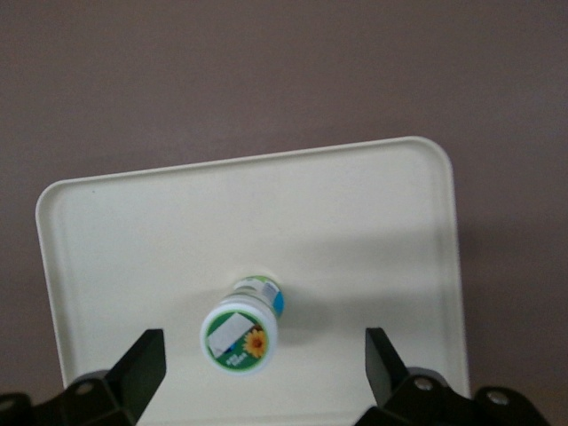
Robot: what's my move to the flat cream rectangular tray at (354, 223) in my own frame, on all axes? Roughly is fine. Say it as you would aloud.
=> Seven centimetres right, two centimetres up and sixteen centimetres forward
